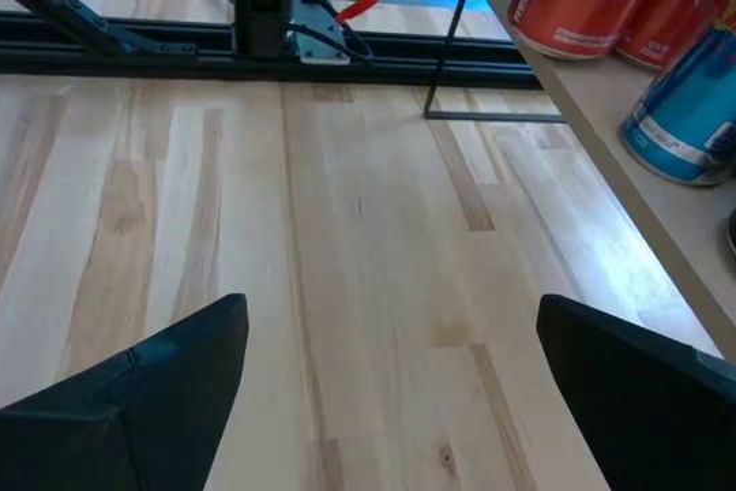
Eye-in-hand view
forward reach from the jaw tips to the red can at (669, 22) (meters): 0.172
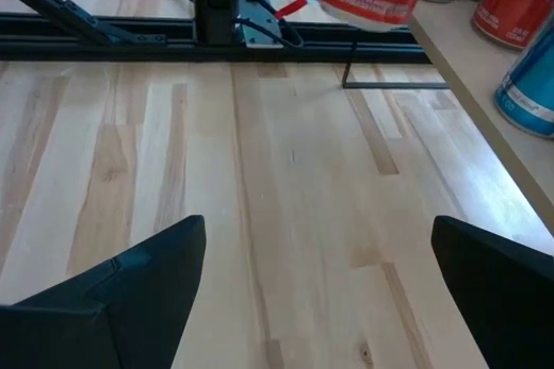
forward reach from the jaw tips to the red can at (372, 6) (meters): 0.126
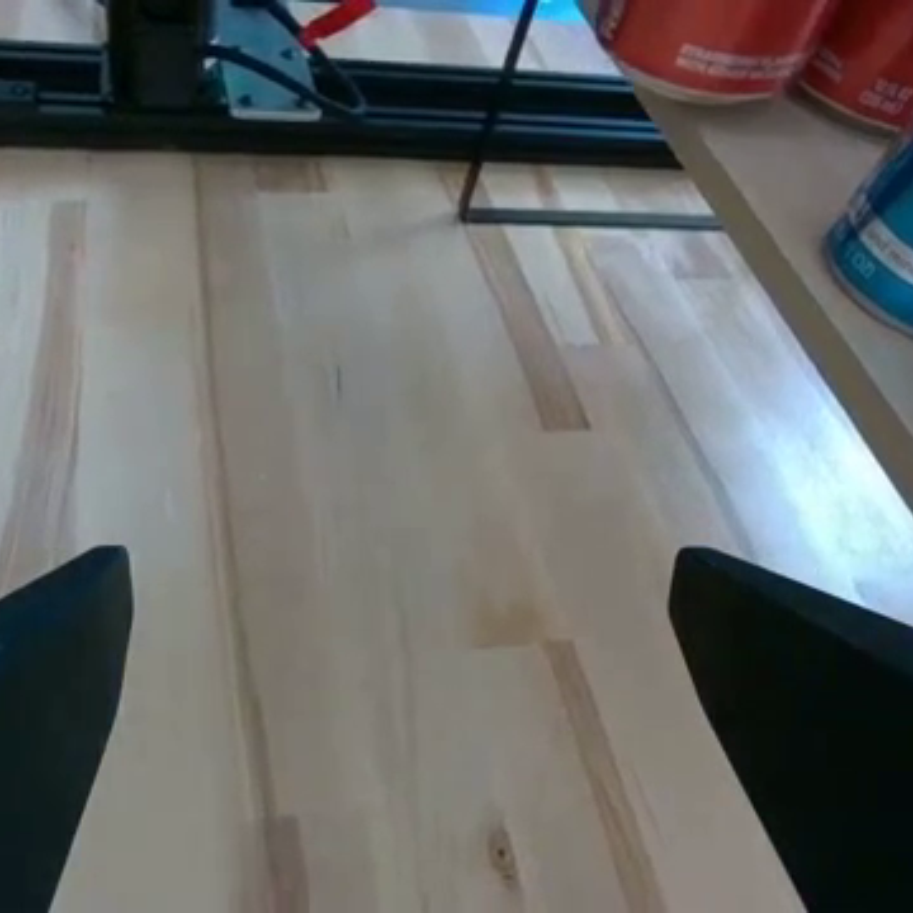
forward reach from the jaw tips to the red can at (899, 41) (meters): 0.174
